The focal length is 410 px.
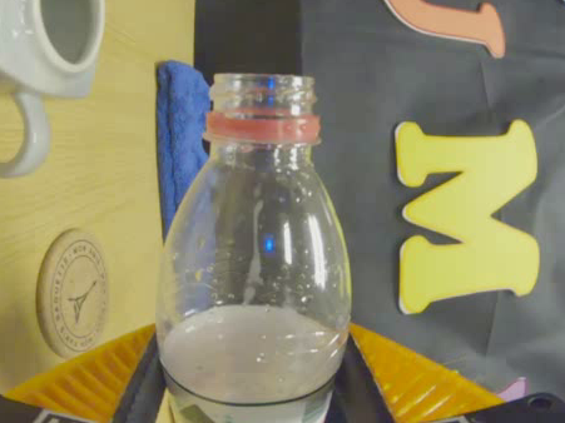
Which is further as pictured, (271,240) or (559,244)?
(559,244)

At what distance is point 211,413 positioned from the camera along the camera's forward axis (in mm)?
114

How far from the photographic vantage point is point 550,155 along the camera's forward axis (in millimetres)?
701

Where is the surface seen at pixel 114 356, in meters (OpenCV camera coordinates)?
(-0.053, 0.056, 0.117)

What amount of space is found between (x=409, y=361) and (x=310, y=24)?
2.272ft

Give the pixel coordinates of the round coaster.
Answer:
[73, 292]

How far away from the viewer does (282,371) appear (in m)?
0.109

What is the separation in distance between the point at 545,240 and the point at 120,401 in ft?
2.744

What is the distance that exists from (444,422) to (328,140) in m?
0.616

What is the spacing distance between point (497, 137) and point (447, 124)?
11.7 centimetres

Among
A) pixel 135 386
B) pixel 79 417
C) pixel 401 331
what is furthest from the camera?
pixel 401 331

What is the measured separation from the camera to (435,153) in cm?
67.7

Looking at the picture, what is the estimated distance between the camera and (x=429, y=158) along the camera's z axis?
67.7 centimetres

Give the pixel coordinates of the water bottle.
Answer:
(252, 280)

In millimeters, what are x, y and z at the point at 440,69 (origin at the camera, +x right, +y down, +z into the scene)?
(308, -296, 684)

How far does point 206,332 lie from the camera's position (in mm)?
109

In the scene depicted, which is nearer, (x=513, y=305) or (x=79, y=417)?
(x=79, y=417)

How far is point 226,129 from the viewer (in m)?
0.107

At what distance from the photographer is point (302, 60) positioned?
65.4cm
